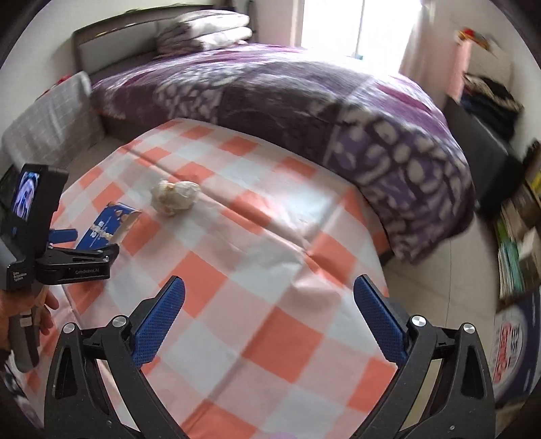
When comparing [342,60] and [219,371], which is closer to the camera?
[219,371]

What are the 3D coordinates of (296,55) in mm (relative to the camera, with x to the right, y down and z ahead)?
(128, -819, 788)

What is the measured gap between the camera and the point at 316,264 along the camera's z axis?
218 millimetres

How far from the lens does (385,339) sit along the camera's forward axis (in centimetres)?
6.8

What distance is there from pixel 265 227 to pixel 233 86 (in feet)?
1.111

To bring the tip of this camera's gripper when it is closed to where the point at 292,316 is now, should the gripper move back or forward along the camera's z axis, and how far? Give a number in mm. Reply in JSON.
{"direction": "forward", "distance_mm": 50}

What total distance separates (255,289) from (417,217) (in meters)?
0.283

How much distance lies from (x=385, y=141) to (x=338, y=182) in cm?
11.3

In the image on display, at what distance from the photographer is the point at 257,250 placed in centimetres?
21.9

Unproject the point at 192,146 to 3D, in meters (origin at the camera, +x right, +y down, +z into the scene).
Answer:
(-0.144, -0.136, 0.347)

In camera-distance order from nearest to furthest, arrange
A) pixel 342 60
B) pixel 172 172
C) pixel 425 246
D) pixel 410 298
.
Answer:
pixel 172 172 → pixel 425 246 → pixel 410 298 → pixel 342 60

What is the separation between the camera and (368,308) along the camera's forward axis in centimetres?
8.8

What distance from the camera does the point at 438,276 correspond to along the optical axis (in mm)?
480

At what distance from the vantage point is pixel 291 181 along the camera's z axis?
0.298 meters

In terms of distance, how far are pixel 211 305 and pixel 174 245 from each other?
0.086 m

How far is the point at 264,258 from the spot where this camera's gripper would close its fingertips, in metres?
0.084

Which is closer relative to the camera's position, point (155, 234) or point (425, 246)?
point (155, 234)

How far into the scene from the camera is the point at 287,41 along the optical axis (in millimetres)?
1755

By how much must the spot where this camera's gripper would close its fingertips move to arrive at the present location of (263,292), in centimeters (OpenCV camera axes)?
(-0.7, 3.2, 6.2)

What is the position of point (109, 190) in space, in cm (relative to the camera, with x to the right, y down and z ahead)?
(-27.8, -5.2, 27.8)

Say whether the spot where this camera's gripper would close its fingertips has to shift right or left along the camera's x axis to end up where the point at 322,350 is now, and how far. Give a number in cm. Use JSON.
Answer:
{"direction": "right", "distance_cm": 4.7}

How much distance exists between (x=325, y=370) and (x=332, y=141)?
333 millimetres

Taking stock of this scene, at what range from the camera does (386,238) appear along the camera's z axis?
0.364 metres

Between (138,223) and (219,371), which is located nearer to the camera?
(219,371)

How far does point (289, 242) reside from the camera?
225mm

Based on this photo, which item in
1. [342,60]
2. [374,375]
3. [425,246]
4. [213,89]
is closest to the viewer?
[374,375]

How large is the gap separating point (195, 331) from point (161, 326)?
11.1 centimetres
